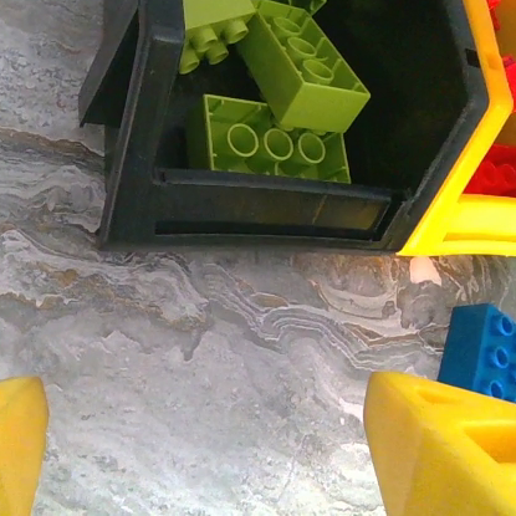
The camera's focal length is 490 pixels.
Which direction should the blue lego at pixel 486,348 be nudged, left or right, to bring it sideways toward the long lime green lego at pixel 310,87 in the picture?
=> left
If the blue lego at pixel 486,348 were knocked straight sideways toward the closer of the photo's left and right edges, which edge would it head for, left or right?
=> right
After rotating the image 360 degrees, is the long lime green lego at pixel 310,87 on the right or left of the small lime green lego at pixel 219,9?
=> right
